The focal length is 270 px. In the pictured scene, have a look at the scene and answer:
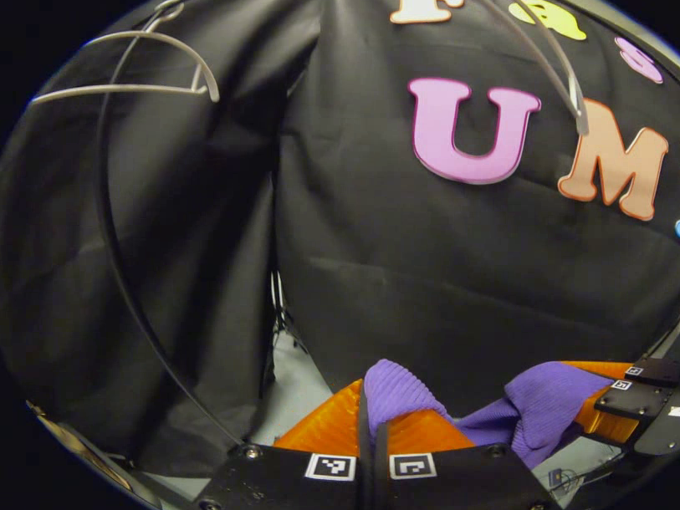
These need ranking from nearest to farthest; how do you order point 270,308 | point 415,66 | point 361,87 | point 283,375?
point 415,66 < point 361,87 < point 270,308 < point 283,375

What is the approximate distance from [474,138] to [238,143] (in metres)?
0.54

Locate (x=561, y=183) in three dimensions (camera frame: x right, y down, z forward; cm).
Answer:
(46.1, -18.0, 40.2)

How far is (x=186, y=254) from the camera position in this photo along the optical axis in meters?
0.51

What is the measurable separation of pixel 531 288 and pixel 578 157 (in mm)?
374

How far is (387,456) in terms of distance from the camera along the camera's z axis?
0.07 m

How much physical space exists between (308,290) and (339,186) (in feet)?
1.14

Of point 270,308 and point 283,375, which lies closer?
point 270,308

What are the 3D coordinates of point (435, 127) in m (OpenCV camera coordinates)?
(0.209, -0.337, 0.522)

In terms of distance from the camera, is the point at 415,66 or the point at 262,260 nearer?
the point at 415,66

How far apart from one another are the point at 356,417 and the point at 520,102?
648 millimetres

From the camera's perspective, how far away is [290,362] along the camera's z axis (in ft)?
3.45

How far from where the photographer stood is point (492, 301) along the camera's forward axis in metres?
0.58

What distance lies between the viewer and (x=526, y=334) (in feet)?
1.86

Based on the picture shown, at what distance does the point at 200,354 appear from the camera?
1.993ft

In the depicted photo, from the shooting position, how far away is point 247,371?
2.408 feet

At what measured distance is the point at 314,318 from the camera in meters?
0.80
